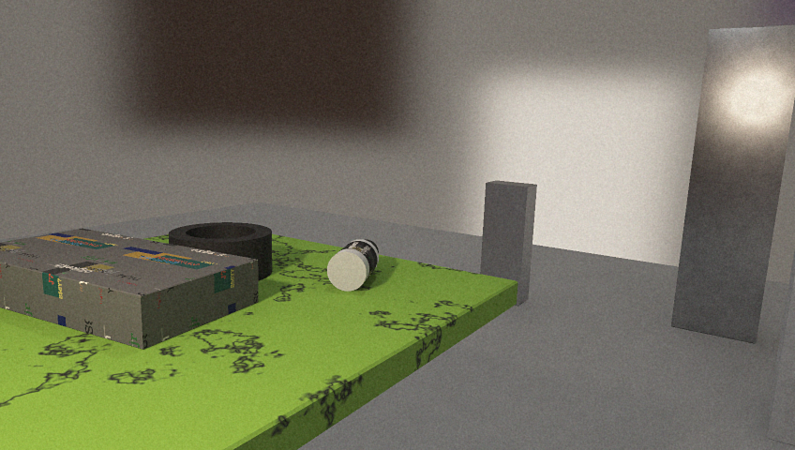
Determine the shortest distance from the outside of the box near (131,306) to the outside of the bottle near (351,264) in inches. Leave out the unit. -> 3.1
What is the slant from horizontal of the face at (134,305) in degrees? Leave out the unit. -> 90
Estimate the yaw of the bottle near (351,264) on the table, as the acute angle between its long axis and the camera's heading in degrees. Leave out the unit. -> 9
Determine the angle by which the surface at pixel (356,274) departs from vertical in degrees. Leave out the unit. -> 0
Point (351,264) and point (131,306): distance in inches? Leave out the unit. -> 8.8
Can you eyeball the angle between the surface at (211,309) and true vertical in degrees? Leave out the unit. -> 0
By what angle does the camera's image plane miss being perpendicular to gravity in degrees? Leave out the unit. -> 79
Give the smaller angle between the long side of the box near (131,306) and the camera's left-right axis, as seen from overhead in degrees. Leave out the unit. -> 27
